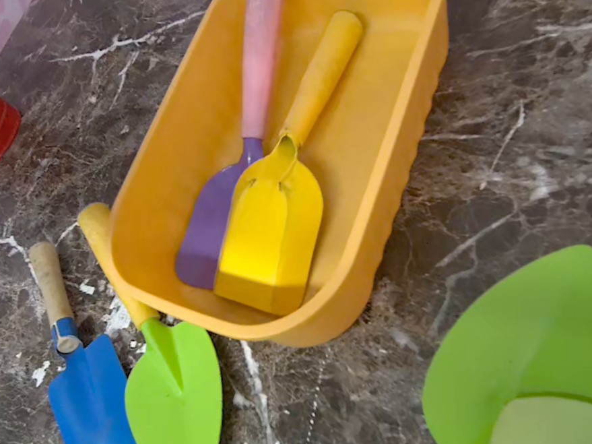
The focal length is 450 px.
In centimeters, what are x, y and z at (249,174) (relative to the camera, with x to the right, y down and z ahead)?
(-3.1, -2.7, 29.0)

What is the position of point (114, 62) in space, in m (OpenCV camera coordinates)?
(-0.201, -0.161, 0.487)

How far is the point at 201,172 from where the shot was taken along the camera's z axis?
12.68 inches

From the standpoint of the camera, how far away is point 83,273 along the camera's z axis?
1.189 ft

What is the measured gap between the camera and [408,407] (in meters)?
0.223

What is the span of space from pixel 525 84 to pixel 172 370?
262 millimetres

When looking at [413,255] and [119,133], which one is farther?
[119,133]

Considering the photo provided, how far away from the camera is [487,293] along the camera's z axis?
210 millimetres

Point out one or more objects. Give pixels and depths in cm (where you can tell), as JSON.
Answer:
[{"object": "purple shovel", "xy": [207, 220], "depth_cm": 30.8}, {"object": "yellow shovel", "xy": [270, 234], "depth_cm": 26.9}, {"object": "yellow-orange storage box", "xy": [376, 137]}]

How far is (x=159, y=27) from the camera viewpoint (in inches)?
18.76

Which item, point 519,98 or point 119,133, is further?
point 119,133

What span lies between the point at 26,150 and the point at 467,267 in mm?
475

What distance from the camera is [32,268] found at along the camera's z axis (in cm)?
39.0

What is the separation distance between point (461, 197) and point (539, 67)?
8.5 centimetres

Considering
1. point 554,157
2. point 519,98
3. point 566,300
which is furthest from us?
point 519,98

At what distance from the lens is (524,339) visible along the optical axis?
0.667 feet

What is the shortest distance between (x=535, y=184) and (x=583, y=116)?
0.042m

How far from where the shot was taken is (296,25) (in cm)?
35.1
